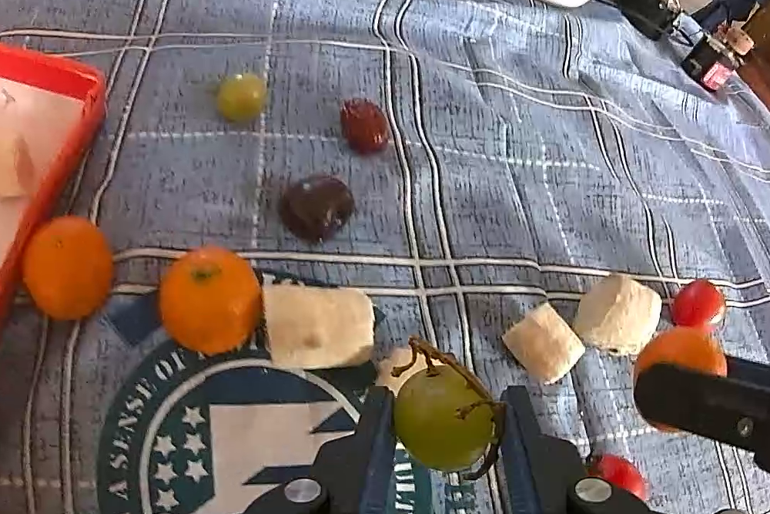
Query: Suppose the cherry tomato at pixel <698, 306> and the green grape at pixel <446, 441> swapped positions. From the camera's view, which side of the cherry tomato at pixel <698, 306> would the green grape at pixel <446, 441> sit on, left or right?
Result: Right.
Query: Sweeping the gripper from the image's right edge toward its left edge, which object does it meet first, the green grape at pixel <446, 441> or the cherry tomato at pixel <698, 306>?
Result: The cherry tomato.
